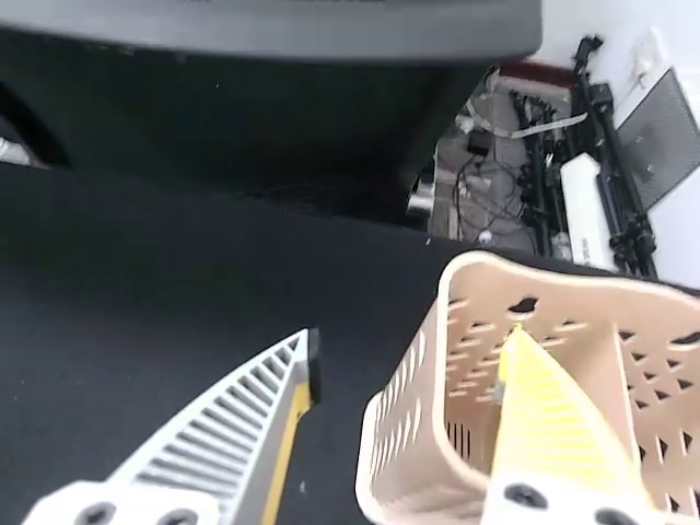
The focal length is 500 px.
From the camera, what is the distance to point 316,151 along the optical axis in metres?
0.358

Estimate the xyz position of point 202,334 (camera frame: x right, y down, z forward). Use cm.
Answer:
(-8.4, 4.8, 30.7)

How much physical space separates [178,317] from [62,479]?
103 mm

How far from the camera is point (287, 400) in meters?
0.106

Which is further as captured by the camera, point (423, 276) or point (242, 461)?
point (423, 276)

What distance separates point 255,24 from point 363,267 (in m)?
0.173

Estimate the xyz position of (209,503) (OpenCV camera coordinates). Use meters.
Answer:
(-0.019, 0.037, 0.074)

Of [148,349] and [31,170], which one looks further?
[31,170]

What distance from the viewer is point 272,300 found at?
1.062 feet

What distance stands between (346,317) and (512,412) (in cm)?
23.2

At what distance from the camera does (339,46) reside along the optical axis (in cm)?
22.6

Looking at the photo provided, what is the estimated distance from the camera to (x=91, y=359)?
29.2 cm

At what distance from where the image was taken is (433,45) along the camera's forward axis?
0.227m

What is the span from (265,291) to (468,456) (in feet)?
0.522

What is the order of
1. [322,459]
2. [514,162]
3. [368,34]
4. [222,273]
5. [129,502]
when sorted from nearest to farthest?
[129,502], [368,34], [322,459], [222,273], [514,162]

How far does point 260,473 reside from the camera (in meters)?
0.089

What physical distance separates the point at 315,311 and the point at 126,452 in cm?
13.3

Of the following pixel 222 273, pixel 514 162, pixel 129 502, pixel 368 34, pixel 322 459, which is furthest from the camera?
pixel 514 162

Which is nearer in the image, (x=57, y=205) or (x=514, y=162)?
(x=57, y=205)

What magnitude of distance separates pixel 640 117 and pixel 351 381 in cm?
87.1

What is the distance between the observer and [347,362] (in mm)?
308

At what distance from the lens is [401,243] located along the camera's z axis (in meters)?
0.356

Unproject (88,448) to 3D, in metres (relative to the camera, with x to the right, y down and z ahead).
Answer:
(-0.134, 0.103, 0.268)
